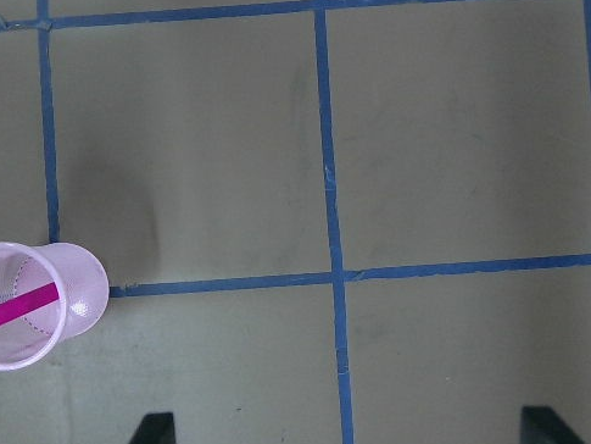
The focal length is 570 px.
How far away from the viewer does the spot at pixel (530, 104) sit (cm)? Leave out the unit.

49

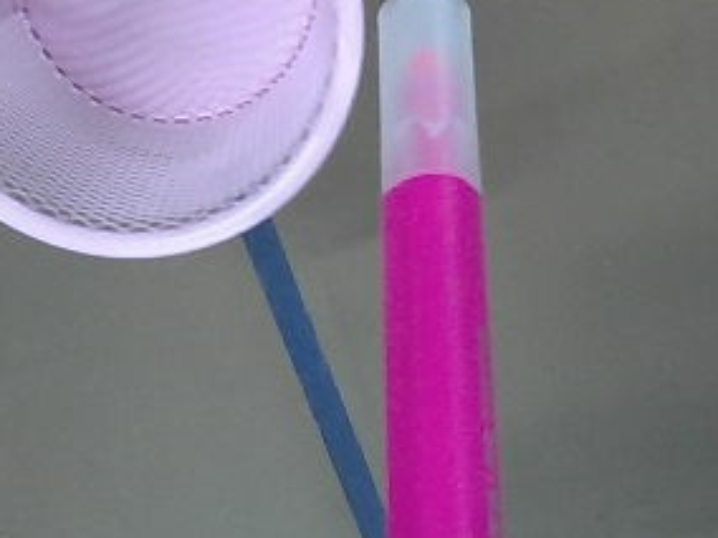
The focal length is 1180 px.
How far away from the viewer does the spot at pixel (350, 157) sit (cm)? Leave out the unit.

33

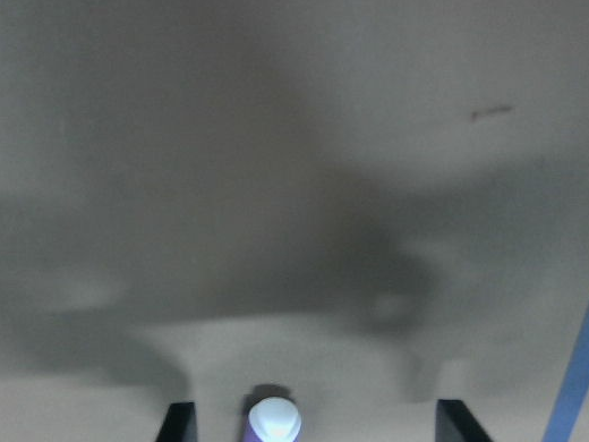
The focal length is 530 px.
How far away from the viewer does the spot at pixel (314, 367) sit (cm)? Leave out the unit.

15

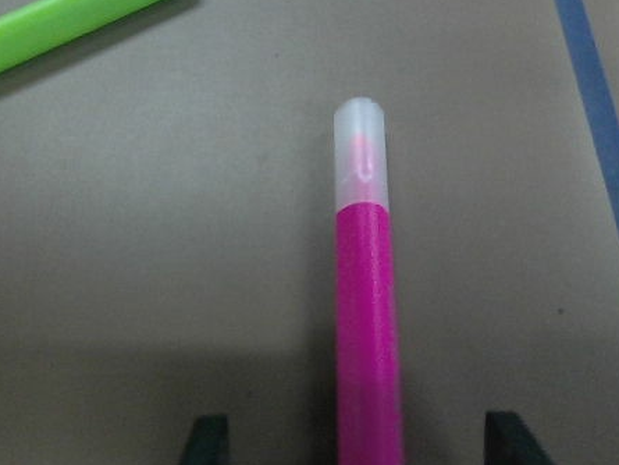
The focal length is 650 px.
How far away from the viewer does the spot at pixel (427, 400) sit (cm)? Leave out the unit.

17

